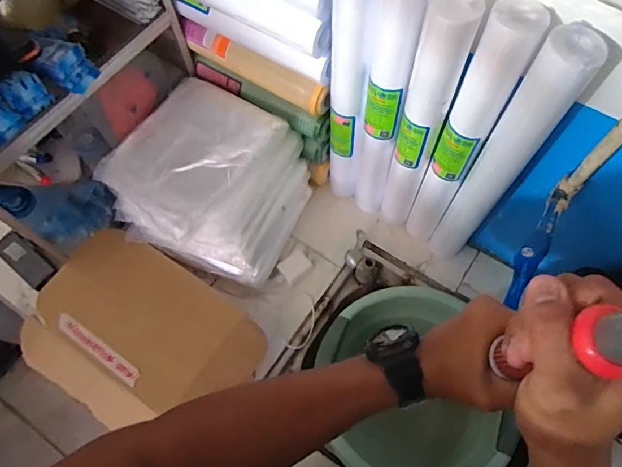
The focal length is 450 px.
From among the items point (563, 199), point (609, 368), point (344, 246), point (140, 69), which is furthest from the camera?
point (344, 246)

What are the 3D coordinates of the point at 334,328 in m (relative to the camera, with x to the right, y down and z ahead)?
(0.042, 0.167, 0.794)

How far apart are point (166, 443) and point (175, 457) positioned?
0.041ft

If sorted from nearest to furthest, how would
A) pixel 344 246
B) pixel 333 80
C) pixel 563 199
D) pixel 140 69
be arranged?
pixel 563 199
pixel 333 80
pixel 140 69
pixel 344 246

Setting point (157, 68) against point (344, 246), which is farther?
point (344, 246)

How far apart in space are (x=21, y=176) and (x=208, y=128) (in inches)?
12.89

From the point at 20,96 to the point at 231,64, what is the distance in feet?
1.02

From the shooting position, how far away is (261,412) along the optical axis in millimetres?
364

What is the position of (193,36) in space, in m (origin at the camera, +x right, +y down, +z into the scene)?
(-0.200, -0.339, 0.794)

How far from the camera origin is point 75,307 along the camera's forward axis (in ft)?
2.64

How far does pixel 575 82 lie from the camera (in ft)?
1.44

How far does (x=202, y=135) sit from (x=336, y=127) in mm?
226

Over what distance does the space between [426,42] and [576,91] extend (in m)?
0.17

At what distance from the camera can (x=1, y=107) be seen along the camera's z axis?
60.8 centimetres

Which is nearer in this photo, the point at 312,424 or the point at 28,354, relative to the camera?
the point at 312,424

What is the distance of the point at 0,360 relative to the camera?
160.3cm

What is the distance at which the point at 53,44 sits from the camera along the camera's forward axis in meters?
0.65

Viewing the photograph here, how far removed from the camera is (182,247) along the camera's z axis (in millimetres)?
775

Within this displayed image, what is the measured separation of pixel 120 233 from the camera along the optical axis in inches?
33.65

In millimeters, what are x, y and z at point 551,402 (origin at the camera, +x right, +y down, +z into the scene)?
(123, 86, 221)

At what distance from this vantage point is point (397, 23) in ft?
1.74

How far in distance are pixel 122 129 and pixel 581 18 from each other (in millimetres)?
707

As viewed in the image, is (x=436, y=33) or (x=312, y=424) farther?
(x=436, y=33)
